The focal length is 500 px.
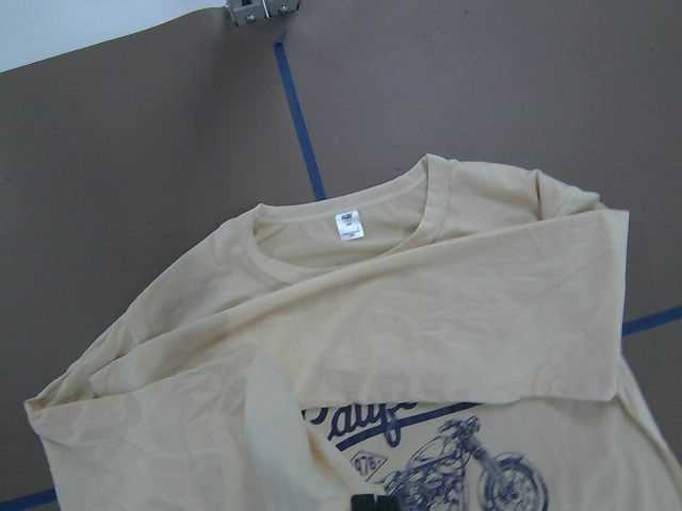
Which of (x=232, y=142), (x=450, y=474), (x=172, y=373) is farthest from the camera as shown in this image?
(x=232, y=142)

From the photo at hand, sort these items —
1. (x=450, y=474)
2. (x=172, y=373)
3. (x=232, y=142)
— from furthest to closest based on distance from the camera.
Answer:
(x=232, y=142) → (x=172, y=373) → (x=450, y=474)

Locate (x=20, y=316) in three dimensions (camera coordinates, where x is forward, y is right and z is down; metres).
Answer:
(0.436, -0.283, 0.051)

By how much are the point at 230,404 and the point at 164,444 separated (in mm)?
63

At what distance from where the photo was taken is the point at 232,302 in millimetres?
429

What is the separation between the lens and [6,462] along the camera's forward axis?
1.342ft

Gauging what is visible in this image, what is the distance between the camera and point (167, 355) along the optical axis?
0.42m

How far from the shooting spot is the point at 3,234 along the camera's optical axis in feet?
1.49

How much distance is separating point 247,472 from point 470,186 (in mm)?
304

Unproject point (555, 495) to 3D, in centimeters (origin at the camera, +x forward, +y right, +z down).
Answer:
(37.8, 16.4, 18.2)

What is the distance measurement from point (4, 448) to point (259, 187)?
0.31 meters

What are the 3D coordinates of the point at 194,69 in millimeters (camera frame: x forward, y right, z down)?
(479, -142, -183)

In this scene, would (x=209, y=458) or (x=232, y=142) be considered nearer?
(x=209, y=458)

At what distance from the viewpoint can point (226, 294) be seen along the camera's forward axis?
430 mm

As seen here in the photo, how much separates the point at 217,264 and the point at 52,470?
214 millimetres

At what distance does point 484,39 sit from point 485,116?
0.08 metres

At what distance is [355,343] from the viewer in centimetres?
41.2

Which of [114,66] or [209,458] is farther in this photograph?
[114,66]

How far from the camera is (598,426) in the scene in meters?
0.39

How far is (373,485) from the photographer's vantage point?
38.0 cm

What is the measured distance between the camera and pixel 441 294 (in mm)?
419

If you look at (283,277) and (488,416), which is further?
(283,277)

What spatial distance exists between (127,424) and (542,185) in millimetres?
408
